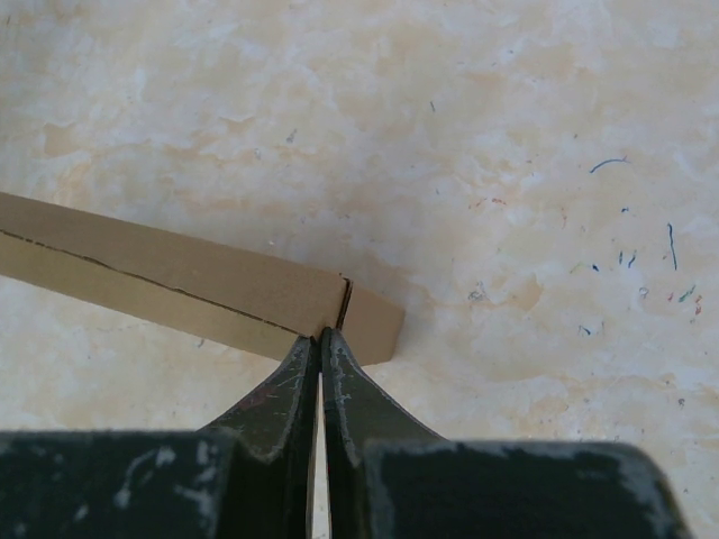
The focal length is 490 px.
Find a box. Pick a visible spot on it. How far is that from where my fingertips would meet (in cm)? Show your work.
Where the fingertips would meet: pixel (322, 339), depth ≈ 14.9 cm
Box: pixel (244, 298), depth ≈ 15.5 cm
Ahead = object depth - fingertip depth = 15.5 - 14.9 = 0.6 cm
Right of the fingertips ≈ -2.5 cm
Down from the fingertips ≈ -1.2 cm
Straight-line distance = √(ahead² + right² + down²) = √(0.6² + (-2.5)² + (-1.2)²) = 2.8 cm
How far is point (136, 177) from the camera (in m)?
0.341
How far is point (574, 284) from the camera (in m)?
0.258
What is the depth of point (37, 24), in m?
0.395
